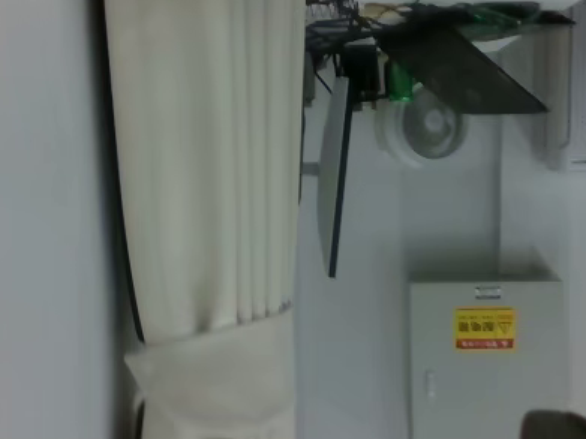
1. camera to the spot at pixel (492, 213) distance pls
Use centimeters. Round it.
approximately 356 cm
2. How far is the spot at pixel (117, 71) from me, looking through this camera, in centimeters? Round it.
approximately 84 cm
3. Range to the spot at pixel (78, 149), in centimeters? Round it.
approximately 81 cm
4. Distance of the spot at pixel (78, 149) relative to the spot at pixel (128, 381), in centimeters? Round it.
approximately 29 cm
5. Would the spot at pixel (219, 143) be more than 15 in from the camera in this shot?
yes
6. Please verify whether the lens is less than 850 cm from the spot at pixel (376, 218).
yes
